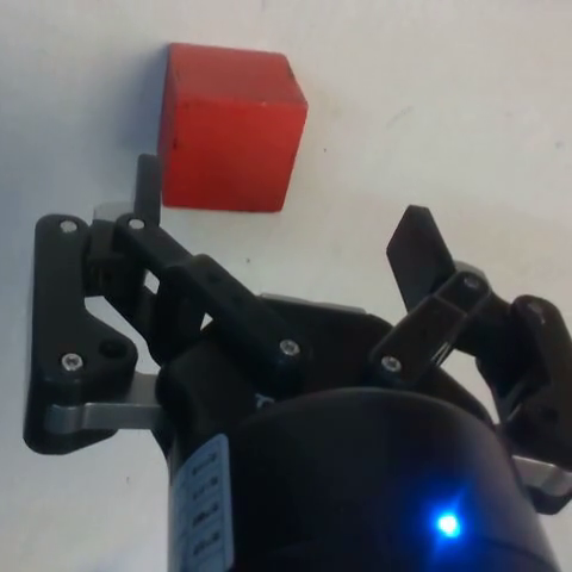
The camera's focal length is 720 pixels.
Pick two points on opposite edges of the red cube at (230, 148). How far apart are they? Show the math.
Physical span ≈ 6.8 cm
Endpoints: (225, 210), (240, 49)
Span in pixels = √((240 − 225)² + (210 − 49)²) = 162 px
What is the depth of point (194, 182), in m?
0.287
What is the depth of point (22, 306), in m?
0.383
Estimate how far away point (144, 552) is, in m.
0.542
